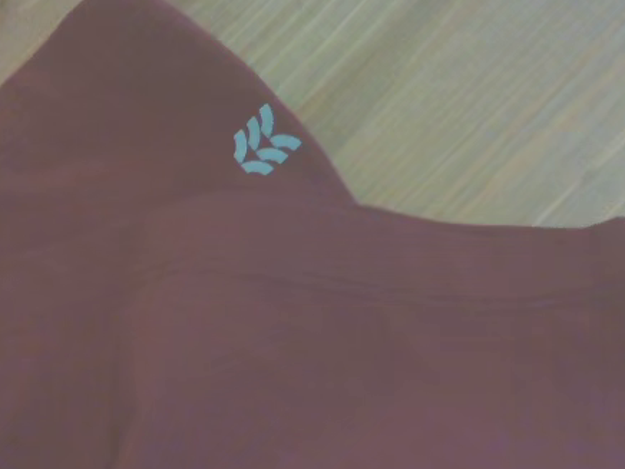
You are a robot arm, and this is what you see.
Operator: Does the gap between the lens and the light blue leaf-shaped logo near (x=263, y=147) exceed 6 inches?
Robot: Yes
Operator: Does the gap between the lens and the spot at pixel (x=542, y=128) exceed 19 inches?
Robot: No
Operator: Does the gap between the lens and the spot at pixel (x=337, y=124) exceed 5 inches?
Robot: Yes
Operator: Does the gap between the lens and the spot at pixel (x=549, y=115) exceed 20 inches?
Robot: No
Operator: Does the gap between the lens and the spot at pixel (x=89, y=248) exceed 17 inches?
Robot: No
Operator: Does the gap between the lens and the spot at pixel (x=551, y=109) exceed 10 inches?
Robot: No
